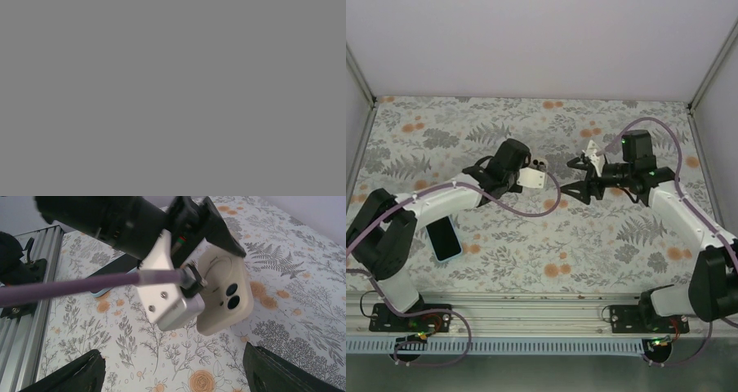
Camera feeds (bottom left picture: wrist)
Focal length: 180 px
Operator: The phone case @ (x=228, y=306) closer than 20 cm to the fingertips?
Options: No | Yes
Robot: Yes
